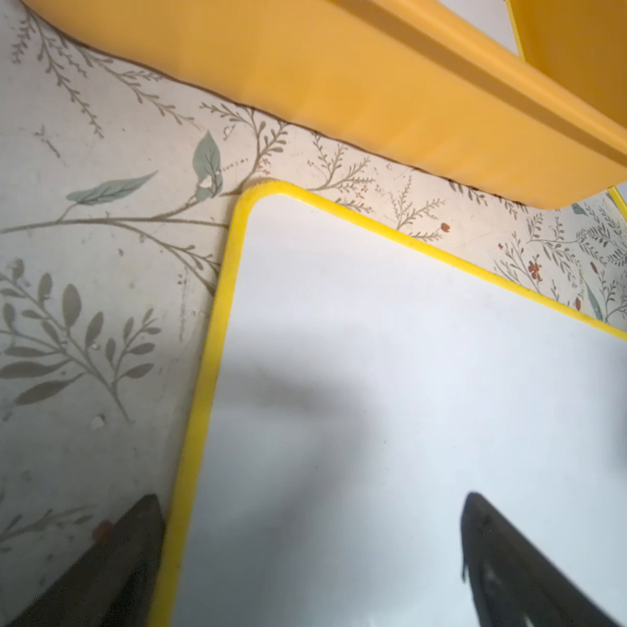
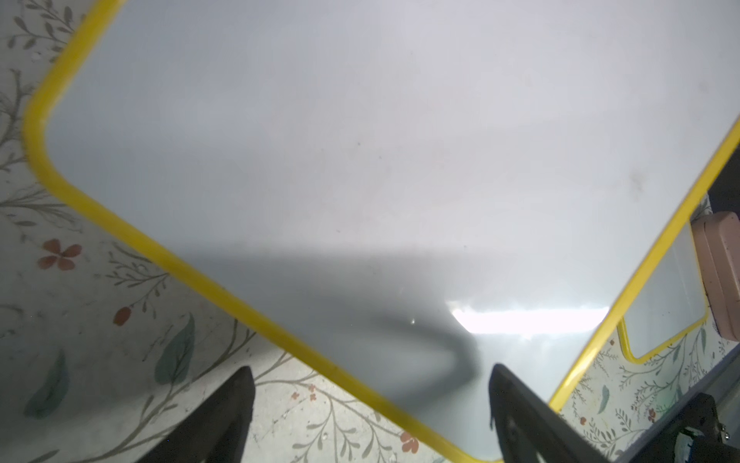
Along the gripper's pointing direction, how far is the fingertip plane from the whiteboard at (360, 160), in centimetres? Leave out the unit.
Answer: 3.1
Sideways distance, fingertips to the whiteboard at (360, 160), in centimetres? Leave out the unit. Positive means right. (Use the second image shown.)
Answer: -0.3
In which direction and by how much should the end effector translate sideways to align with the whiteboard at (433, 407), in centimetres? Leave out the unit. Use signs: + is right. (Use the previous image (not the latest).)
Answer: +5.3
